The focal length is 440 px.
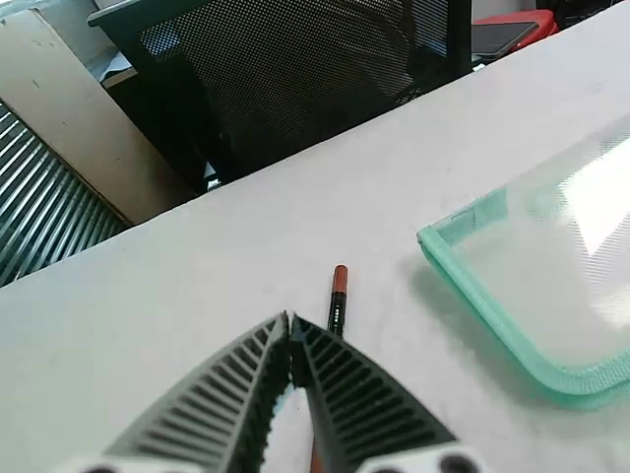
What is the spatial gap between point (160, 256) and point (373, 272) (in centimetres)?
22.3

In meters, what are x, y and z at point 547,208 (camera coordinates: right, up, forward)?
(0.147, 0.019, 0.283)

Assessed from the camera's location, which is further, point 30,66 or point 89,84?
point 89,84

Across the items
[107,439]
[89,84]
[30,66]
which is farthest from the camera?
[89,84]

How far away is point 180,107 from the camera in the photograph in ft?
2.06

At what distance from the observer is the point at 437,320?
249 millimetres

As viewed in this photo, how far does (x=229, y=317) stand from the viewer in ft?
1.04

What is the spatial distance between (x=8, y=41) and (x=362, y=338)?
3.832 ft

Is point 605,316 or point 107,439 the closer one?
point 605,316

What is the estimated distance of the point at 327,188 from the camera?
400mm

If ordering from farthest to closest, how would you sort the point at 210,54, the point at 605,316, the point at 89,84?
the point at 89,84 → the point at 210,54 → the point at 605,316

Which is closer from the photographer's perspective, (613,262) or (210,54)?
(613,262)

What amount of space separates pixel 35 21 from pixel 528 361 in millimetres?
1426

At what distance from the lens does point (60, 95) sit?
1102mm

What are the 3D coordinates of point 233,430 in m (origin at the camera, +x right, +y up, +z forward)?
(-0.016, -0.037, 0.085)

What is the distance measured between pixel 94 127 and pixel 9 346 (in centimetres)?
90.2

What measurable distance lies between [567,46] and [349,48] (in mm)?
287

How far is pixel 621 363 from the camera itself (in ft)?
0.59

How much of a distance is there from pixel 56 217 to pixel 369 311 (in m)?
0.82

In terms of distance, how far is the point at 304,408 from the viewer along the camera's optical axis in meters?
0.24

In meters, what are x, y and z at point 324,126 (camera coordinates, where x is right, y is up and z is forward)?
(0.014, 0.176, 0.701)

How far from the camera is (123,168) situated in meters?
1.18

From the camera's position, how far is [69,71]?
1.20 metres
